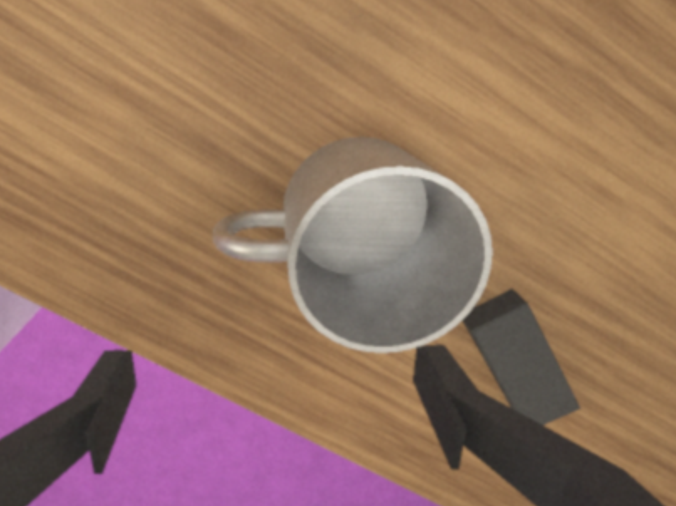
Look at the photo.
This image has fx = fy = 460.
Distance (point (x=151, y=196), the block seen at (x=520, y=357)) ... 9.6 inches
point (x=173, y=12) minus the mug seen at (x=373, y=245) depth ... -2.5 inches
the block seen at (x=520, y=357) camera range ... 12.1 inches
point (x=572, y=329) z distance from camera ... 13.0 inches
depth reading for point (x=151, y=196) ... 10.0 inches
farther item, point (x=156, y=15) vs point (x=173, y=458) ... Point (x=173, y=458)
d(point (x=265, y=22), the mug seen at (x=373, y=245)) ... 5.5 inches
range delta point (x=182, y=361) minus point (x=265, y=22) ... 2.8 inches
